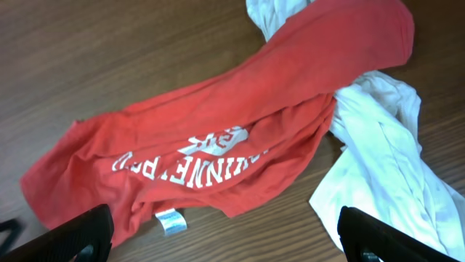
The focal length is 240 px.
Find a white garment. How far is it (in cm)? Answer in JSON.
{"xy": [380, 180], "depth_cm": 29.9}
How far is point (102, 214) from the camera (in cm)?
8.7
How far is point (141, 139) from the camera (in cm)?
35.7
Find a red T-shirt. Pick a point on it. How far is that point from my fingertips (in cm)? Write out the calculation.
Where the fingertips would meet: at (229, 216), depth ≈ 9.5 cm
Red T-shirt: at (208, 145), depth ≈ 33.6 cm
Ahead = object depth - fingertip depth = 33.6 - 9.5 = 24.1 cm
Right of the fingertips ≈ -3.0 cm
Down from the fingertips ≈ -1.3 cm
Distance = √(ahead² + right² + down²) = √(24.1² + (-3.0)² + (-1.3)²) = 24.3 cm
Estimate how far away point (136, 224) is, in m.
0.325
